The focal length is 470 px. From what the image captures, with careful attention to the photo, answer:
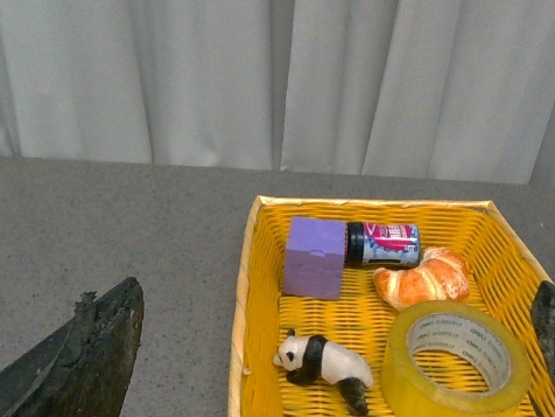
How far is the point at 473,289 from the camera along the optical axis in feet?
1.632

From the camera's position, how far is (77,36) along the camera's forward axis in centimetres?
61.7

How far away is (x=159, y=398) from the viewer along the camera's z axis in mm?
387

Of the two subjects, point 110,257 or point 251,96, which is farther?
point 251,96

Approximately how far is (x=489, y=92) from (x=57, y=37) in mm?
593

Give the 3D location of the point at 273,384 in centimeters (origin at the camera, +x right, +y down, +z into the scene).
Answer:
(-0.3, 14.4, 37.8)

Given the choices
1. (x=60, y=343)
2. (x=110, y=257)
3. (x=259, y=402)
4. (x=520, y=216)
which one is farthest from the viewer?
(x=520, y=216)

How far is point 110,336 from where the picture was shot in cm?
8.3

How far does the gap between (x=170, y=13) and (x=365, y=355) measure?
488 mm

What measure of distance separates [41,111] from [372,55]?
481 mm

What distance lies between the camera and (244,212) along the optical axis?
0.621 meters

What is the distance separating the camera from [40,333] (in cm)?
44.1

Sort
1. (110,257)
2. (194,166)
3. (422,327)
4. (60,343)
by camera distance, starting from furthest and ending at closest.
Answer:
(194,166)
(110,257)
(422,327)
(60,343)

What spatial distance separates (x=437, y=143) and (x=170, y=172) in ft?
1.326

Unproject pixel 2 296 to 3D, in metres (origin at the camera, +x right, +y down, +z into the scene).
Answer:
(-0.281, 0.090, 0.481)

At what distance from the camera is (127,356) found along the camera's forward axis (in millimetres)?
91

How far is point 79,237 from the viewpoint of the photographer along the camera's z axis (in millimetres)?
565

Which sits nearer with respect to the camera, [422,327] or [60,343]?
[60,343]

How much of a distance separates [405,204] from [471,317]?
0.566 feet

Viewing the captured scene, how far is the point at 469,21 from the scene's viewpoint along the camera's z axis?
1.967 ft

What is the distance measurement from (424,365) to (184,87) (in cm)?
48.3

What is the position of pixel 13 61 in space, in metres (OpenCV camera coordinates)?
(-0.364, -0.203, 0.647)

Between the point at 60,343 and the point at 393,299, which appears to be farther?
the point at 393,299
